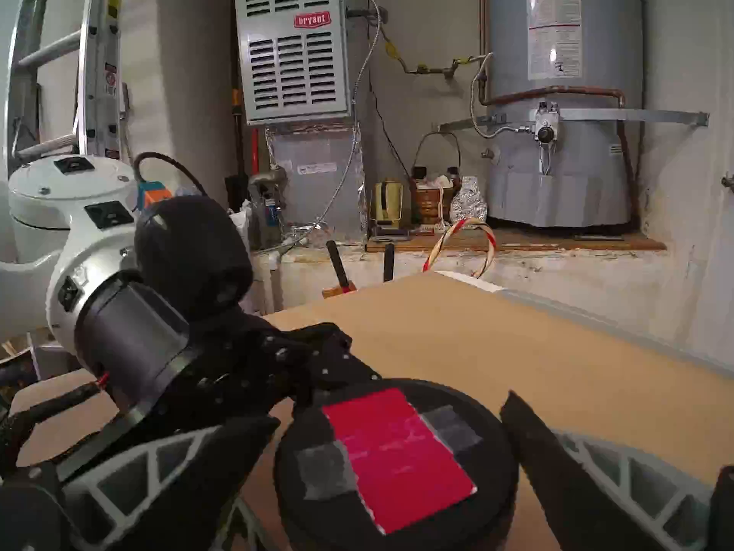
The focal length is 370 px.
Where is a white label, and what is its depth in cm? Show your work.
Location: (321, 165)
Endpoints: (297, 170), (337, 166)
Size in pixels = sqrt((337 - 297)**2 + (170 - 166)**2) = 40 px
Actual size ~ 15.6 cm
Distance = focal length * actual size / size in pixels = 370 * 15.6 / 40 = 144.3 cm
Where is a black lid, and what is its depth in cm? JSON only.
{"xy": [335, 535], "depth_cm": 8.2}
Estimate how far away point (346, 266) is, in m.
1.310
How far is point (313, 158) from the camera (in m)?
1.367
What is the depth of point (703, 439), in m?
0.202
